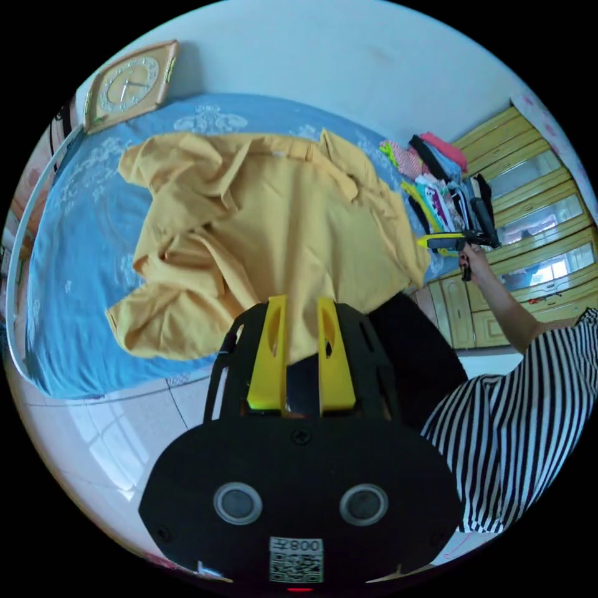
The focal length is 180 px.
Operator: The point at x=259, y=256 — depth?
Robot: About 10.1 inches from the camera.
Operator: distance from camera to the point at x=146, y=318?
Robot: It's about 6.9 inches away.
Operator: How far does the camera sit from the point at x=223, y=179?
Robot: 9.5 inches or so.
